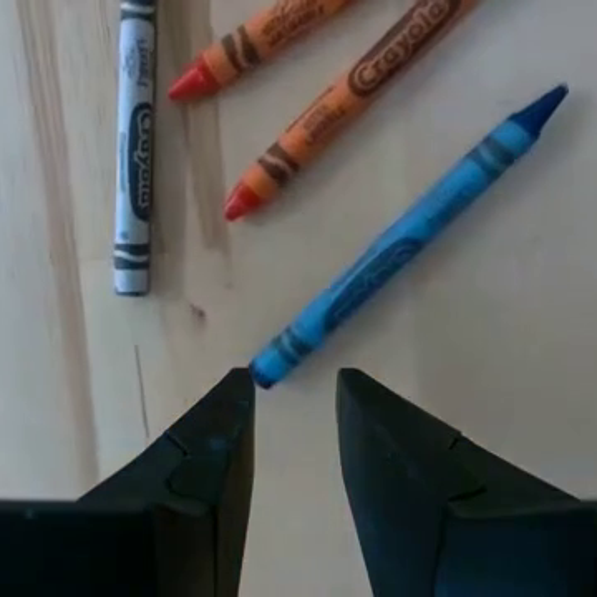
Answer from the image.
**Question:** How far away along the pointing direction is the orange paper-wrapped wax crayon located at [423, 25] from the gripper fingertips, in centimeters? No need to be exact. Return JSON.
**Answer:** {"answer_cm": 3}

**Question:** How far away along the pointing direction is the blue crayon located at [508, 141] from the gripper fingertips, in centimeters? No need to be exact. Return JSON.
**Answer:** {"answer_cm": 2}

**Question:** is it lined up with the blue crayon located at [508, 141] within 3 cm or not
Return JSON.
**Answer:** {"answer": false}

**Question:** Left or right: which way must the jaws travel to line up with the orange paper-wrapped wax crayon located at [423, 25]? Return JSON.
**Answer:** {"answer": "right"}

